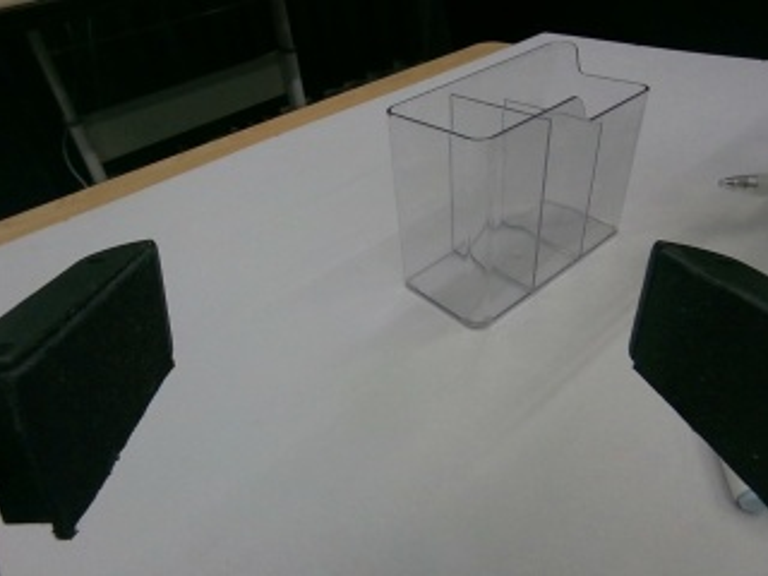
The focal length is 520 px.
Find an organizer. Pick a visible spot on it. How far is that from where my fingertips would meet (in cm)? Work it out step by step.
Where the fingertips would meet: pixel (388, 265), depth ≈ 10.8 cm
Organizer: pixel (514, 140), depth ≈ 21.1 cm
Ahead = object depth - fingertip depth = 21.1 - 10.8 = 10.3 cm
Right of the fingertips ≈ 5.6 cm
Down from the fingertips ≈ -5.6 cm
Total distance = sqrt(ahead^2 + right^2 + down^2) = sqrt(10.3^2 + 5.6^2 + (-5.6)^2) = 13.0 cm
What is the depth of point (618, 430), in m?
0.211
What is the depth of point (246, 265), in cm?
34.1
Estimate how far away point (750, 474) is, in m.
0.064
